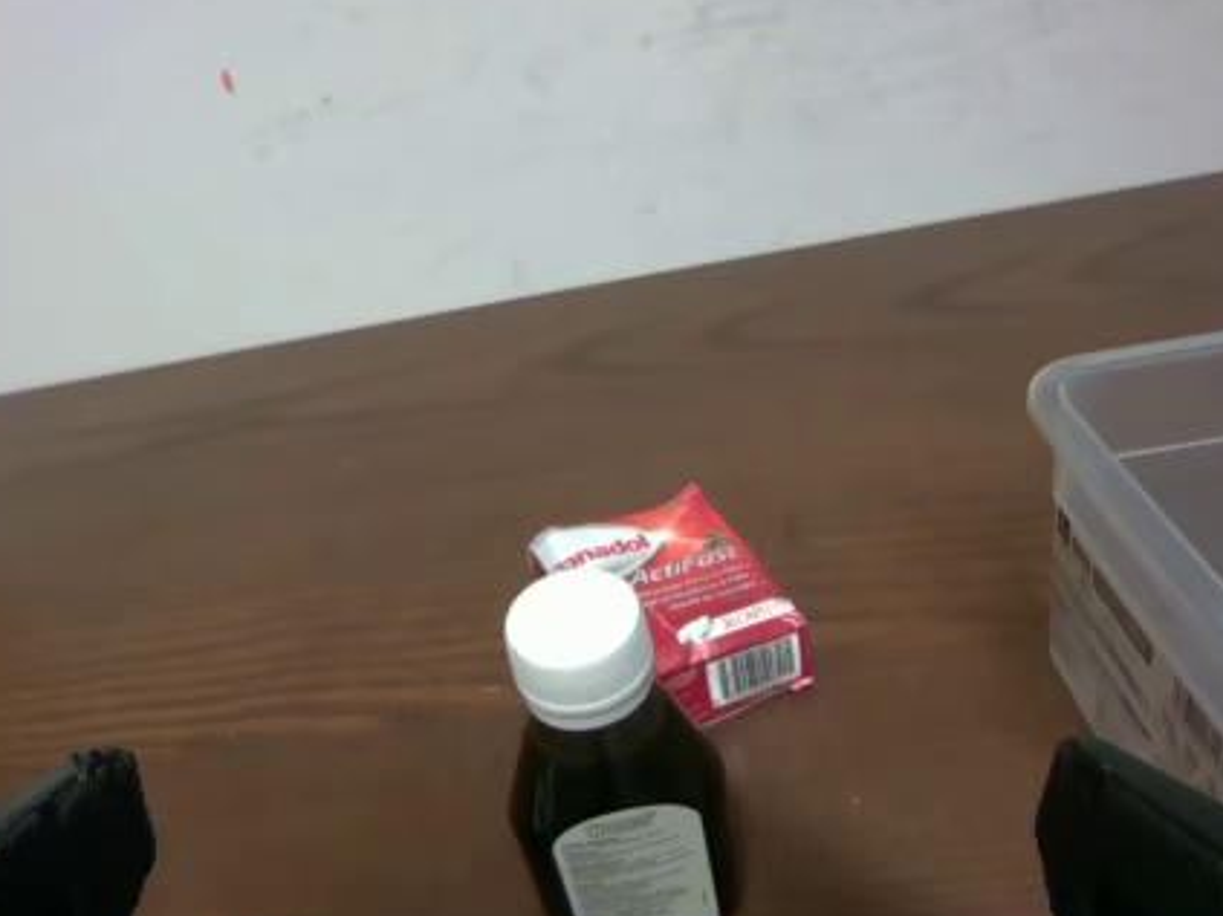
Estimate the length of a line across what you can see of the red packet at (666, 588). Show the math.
Actual size ≈ 8.3 cm
Edges: (609, 520), (763, 701)
Size in pixels = sqrt((763 - 609)^2 + (701 - 520)^2) = 238 px
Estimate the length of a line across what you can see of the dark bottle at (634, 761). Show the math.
Actual size ≈ 4.8 cm
Edges: (513, 777), (714, 751)
Size in pixels = sqrt((714 - 513)^2 + (777 - 751)^2) = 203 px
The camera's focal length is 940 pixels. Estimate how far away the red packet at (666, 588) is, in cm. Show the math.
Distance from the camera = focal length * actual size / size in pixels = 940 * 8.3 / 238 = 32.8 cm
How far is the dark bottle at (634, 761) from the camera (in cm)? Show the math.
Distance from the camera = focal length * actual size / size in pixels = 940 * 4.8 / 203 = 22.2 cm
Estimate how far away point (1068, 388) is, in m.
0.249
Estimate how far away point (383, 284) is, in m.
0.613
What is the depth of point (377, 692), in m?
0.346
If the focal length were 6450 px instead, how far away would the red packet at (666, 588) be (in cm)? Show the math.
Distance from the camera = focal length * actual size / size in pixels = 6450 * 8.3 / 238 = 224.9 cm
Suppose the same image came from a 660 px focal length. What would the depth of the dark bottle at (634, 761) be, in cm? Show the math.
Distance from the camera = focal length * actual size / size in pixels = 660 * 4.8 / 203 = 15.6 cm
